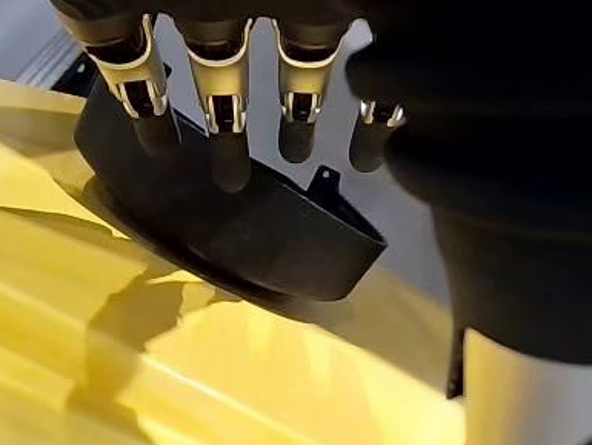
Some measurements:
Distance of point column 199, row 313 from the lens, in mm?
Around 153 mm.

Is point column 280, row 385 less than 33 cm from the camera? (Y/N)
Y.

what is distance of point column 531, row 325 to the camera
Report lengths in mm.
Point column 531, row 325 sits about 59 mm away.

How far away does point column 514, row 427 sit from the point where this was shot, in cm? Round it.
Around 7 cm.

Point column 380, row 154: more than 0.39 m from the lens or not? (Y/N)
N.

